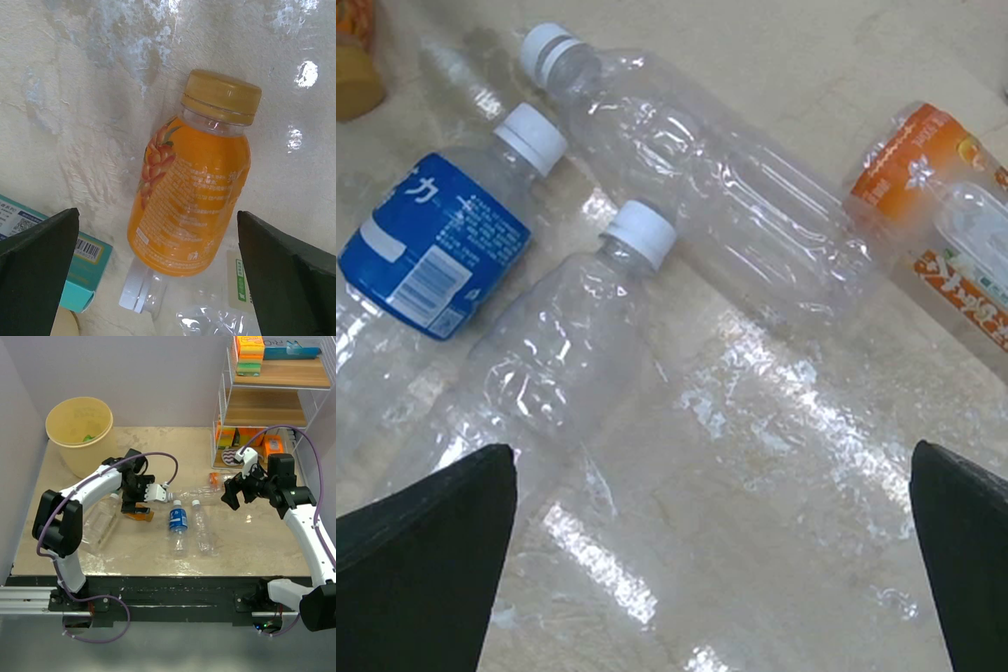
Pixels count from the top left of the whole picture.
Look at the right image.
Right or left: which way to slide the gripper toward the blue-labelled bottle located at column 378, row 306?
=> left
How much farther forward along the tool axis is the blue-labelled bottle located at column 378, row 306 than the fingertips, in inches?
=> 5.3 inches
